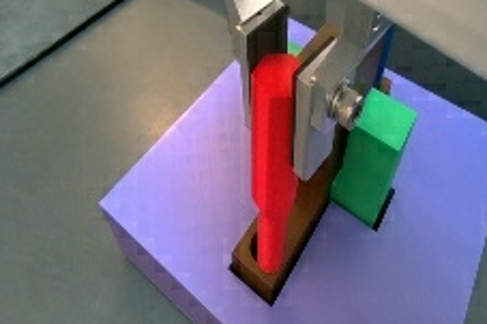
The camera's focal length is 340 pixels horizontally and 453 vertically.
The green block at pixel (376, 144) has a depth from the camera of 19.3 cm.
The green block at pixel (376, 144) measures 3.0 cm across.
